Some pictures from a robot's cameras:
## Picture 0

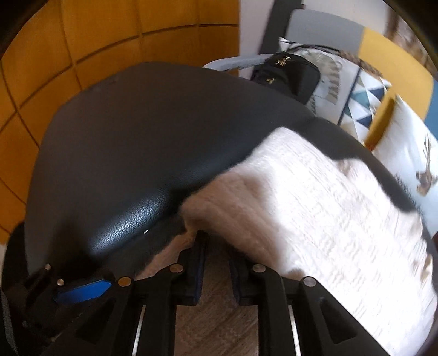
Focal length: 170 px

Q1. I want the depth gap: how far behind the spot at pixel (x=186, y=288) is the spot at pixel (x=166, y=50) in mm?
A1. Around 612 mm

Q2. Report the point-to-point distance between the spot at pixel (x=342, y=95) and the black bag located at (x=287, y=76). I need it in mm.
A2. Around 224 mm

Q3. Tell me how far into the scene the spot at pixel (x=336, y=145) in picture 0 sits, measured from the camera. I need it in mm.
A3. Around 220 mm

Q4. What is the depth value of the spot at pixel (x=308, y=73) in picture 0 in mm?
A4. Around 414 mm

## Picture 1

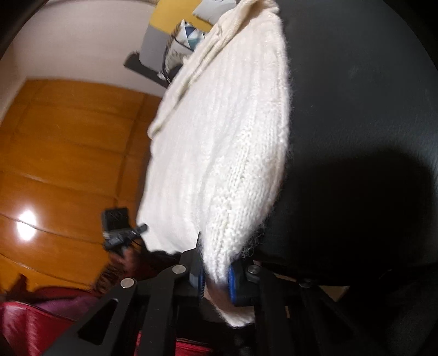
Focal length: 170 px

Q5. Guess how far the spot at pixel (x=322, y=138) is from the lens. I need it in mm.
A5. Around 73 mm

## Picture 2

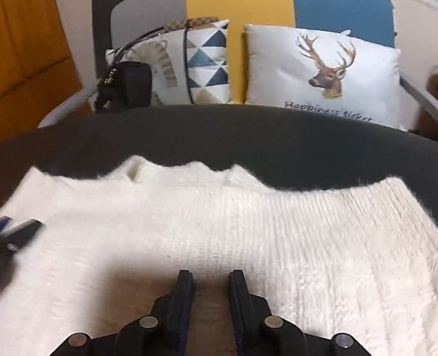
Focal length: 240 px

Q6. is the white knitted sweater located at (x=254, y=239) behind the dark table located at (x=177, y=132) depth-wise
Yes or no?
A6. No

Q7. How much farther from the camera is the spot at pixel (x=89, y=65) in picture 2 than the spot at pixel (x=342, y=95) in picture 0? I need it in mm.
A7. 760 mm

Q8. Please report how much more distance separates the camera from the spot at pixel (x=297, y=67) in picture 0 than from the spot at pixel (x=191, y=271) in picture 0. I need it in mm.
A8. Around 362 mm

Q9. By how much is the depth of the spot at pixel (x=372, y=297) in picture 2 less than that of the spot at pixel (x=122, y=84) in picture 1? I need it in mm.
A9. 1232 mm

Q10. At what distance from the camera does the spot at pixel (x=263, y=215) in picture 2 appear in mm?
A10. Around 156 mm

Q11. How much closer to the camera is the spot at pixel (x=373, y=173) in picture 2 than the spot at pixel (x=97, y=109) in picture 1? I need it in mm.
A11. 957 mm

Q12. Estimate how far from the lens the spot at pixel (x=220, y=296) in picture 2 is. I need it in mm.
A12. Around 106 mm

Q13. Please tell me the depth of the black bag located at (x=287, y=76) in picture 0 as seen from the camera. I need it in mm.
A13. Around 493 mm

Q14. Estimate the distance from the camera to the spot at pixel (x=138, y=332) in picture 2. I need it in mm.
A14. Around 62 mm

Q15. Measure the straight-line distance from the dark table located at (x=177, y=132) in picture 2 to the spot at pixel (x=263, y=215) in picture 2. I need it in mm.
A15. Around 194 mm

